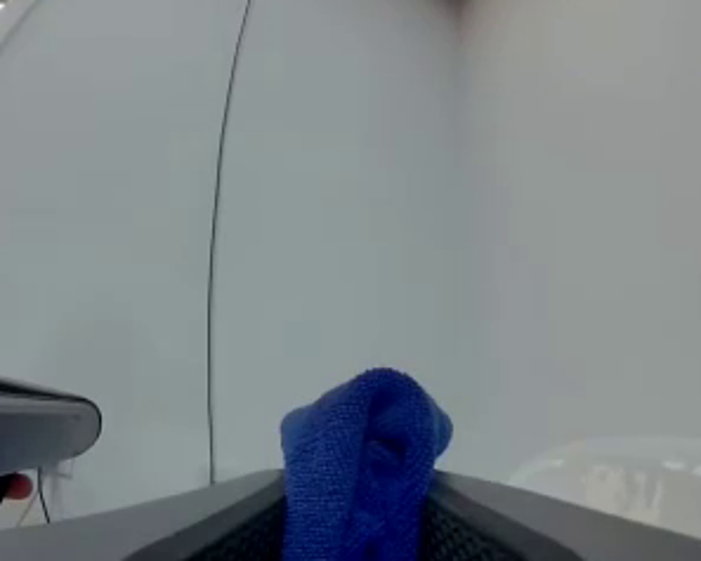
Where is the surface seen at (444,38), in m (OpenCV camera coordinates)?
(0.400, -1.043, 1.335)

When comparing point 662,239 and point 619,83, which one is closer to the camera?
point 662,239

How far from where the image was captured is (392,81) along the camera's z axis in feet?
3.75

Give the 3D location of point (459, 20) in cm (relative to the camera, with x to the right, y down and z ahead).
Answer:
(50.4, -123.2, 142.2)

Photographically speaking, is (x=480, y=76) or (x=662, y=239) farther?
(x=480, y=76)

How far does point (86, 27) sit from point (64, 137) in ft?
1.30

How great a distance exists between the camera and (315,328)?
858 mm

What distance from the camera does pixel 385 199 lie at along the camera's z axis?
1.02m

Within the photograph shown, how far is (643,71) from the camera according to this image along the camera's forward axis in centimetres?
63.8

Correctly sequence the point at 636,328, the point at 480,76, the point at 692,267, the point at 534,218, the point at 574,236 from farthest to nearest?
the point at 480,76 > the point at 534,218 > the point at 574,236 > the point at 636,328 > the point at 692,267

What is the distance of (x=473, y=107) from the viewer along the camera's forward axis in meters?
1.22

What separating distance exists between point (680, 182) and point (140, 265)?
1170mm

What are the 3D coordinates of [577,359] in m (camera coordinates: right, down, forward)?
(0.514, 0.180, 0.717)

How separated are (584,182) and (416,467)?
0.94m

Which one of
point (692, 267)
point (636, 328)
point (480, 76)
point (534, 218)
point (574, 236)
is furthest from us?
point (480, 76)

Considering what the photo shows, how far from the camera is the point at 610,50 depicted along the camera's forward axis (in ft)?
2.38

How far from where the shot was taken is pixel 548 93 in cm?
91.1

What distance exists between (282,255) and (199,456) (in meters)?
0.50

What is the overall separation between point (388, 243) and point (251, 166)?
1.389 feet

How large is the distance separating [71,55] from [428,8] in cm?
140.1

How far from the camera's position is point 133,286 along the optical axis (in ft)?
2.37

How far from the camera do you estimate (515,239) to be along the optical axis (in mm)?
949

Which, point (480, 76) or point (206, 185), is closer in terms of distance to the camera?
point (206, 185)
